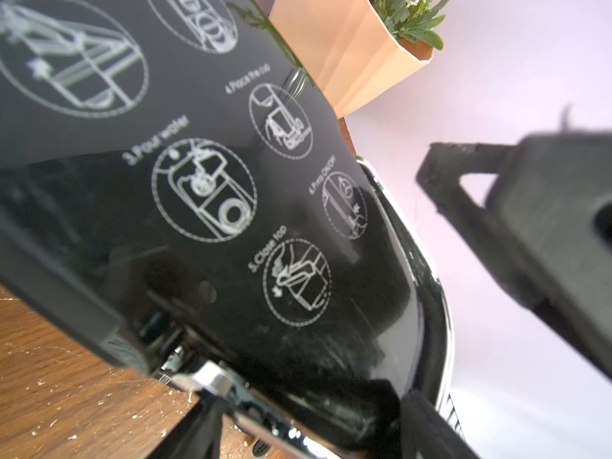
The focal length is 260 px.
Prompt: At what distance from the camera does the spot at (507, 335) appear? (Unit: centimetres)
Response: 41.0 cm

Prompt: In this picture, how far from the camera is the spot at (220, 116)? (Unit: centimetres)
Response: 8.1 cm

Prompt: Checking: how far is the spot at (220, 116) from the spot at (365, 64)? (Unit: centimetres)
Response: 28.3 cm

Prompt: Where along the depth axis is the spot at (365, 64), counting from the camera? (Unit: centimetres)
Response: 30.5 cm

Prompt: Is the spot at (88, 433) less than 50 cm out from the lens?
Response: yes

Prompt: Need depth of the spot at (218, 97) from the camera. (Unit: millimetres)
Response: 83 mm

